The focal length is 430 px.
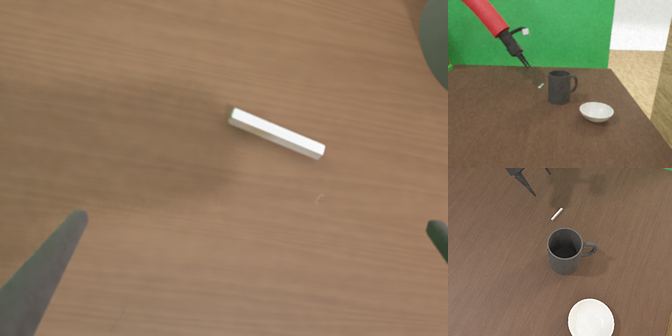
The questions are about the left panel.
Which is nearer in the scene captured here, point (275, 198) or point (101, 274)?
point (101, 274)

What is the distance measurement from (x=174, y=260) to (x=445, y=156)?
5.86 inches

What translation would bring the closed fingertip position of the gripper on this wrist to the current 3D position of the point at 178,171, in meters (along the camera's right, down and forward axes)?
(-0.029, -0.013, 0.068)

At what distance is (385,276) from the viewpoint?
0.665 ft

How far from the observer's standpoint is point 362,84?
219 millimetres

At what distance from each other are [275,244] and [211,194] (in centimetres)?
3.6

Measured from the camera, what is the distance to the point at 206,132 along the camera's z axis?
7.63 inches

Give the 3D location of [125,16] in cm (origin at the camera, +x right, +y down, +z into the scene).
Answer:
(-4.5, -6.8, 19.4)

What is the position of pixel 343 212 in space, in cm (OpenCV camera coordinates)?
(5.7, 2.1, 20.3)

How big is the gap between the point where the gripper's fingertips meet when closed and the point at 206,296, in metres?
0.074

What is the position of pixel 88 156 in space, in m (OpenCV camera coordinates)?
(-0.056, -0.005, 0.179)

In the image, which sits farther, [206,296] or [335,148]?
[335,148]

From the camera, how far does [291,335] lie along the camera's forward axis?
0.186 metres

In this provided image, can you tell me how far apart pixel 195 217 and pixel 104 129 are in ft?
0.176

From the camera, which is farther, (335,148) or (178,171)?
(335,148)

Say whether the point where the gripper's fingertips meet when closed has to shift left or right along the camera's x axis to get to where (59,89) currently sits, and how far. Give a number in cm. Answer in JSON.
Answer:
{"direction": "left", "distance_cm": 7.9}

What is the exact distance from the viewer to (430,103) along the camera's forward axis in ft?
0.746

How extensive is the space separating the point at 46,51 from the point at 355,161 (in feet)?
0.489

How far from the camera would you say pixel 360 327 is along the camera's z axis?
195 mm

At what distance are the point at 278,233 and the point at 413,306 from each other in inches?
2.94

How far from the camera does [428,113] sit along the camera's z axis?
8.89 inches

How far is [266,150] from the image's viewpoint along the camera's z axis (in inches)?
7.85

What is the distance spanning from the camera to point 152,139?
187 mm

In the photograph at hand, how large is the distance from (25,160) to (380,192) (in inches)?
6.32

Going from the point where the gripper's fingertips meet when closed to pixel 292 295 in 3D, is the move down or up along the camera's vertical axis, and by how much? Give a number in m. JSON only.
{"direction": "down", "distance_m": 0.041}
